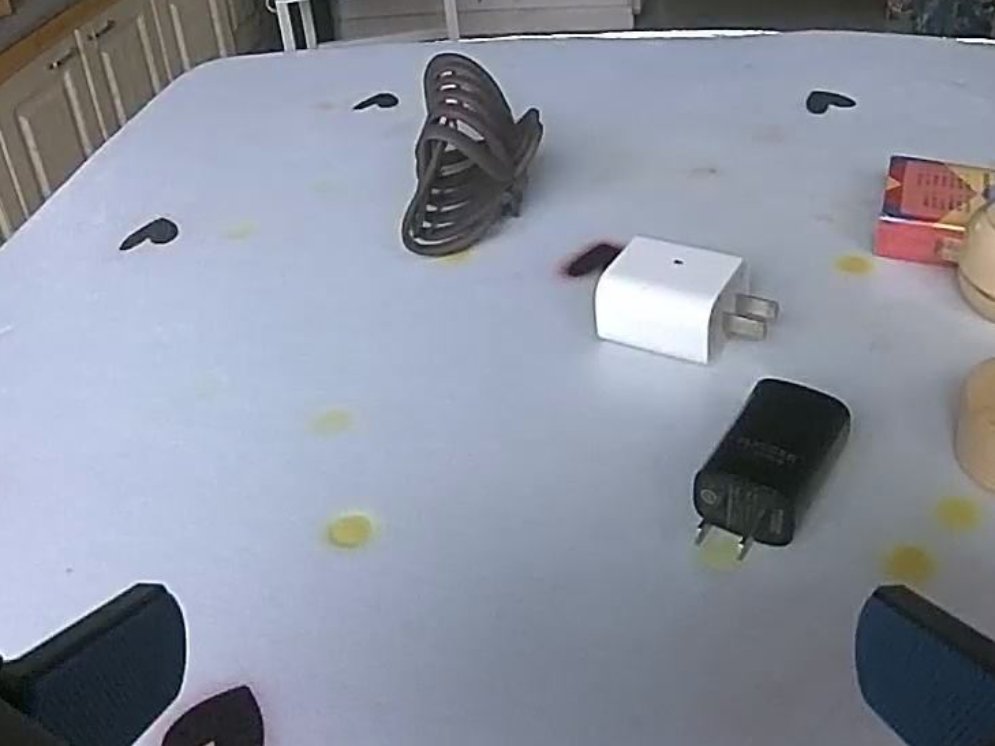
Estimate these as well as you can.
To bring the black charger near 754,491 to the horizontal middle of the image, push it to the left.
Measured along the camera's axes, the move that sends the black charger near 754,491 to where the white charger near 670,299 is comes to 0.5 inches to the left, 2.1 inches up and 2.6 inches forward.
